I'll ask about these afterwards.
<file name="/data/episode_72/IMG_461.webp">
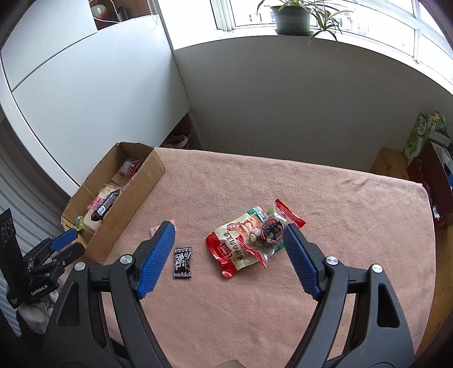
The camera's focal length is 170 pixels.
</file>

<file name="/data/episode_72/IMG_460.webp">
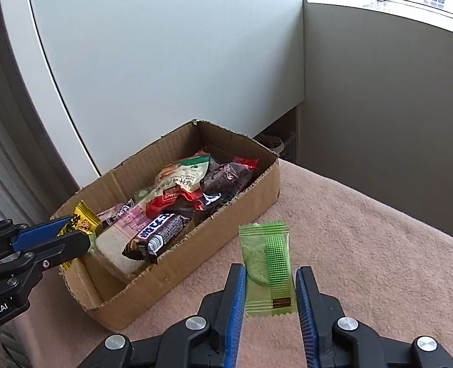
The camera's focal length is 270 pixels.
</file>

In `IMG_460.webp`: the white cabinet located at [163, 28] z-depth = 37.3 centimeters.
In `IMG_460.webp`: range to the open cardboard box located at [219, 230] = 25.7 centimeters.
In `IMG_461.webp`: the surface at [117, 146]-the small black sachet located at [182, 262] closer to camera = The small black sachet located at [182, 262].
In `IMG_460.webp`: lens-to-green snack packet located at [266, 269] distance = 11.7 centimeters.
